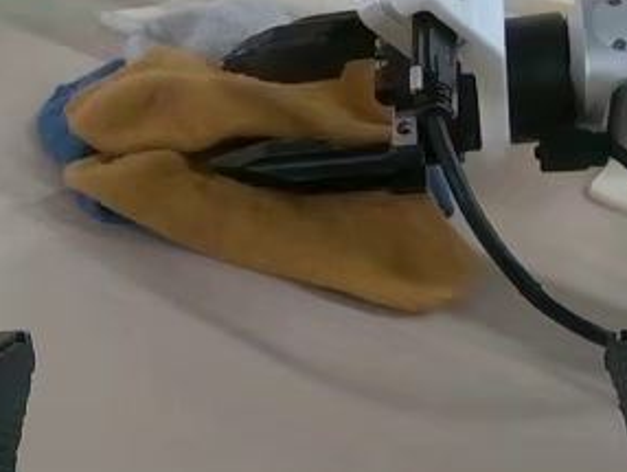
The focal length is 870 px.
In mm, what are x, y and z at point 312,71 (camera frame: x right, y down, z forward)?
(-1, -69, 375)

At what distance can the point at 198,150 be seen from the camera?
1.197 feet

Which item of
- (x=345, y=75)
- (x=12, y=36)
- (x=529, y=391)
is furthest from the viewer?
(x=12, y=36)

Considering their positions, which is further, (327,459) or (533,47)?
(533,47)

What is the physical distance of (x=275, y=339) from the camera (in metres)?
0.295

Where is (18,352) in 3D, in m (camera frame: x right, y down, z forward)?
(-0.033, 0.013, 0.094)

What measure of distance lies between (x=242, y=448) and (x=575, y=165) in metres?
0.178

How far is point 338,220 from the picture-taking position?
0.349 m

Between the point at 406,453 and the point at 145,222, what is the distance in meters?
0.145

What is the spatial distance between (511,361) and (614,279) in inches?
4.04

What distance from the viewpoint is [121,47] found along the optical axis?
587 mm

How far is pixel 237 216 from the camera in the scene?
346mm

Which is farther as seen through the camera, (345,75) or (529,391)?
(345,75)

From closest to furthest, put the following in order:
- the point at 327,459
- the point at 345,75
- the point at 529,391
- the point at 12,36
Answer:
1. the point at 327,459
2. the point at 529,391
3. the point at 345,75
4. the point at 12,36

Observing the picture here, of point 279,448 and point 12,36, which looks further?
point 12,36

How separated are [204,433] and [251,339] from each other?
0.182 feet

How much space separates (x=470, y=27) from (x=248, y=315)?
120 millimetres

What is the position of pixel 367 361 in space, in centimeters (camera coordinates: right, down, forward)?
(1.8, 4.2, 29.2)

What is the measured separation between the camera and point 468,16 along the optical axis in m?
0.286

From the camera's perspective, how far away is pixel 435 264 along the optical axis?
341mm

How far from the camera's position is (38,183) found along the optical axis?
1.220 ft

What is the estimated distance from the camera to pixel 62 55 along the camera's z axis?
0.548 metres

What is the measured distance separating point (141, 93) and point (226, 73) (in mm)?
41
